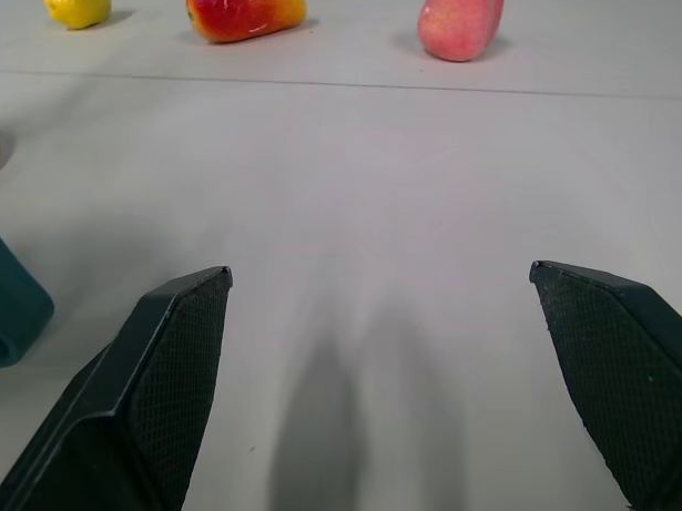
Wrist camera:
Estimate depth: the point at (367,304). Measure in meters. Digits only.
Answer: 0.165
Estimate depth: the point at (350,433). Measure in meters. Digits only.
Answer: 0.129
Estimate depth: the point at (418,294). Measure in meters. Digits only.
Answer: 0.168
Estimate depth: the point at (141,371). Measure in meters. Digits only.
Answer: 0.061
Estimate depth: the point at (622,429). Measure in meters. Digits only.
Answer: 0.069
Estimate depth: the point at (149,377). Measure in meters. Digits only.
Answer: 0.062
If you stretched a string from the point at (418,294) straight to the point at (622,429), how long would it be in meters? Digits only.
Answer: 0.100
